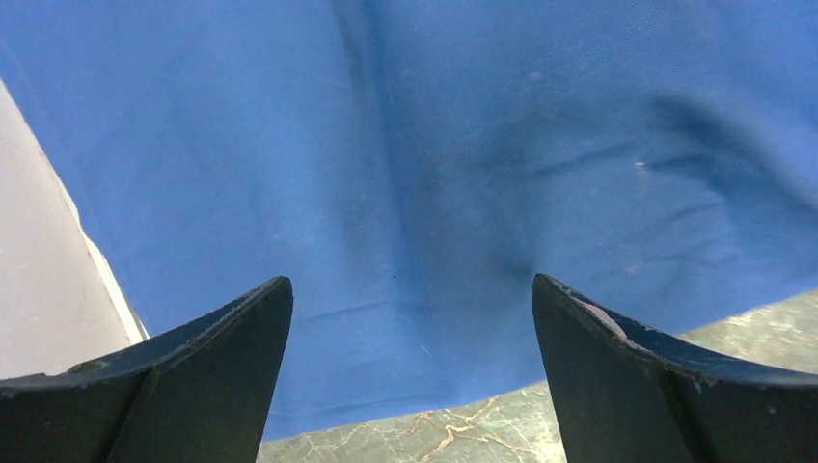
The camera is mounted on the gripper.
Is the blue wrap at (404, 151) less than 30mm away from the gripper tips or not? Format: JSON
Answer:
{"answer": false}
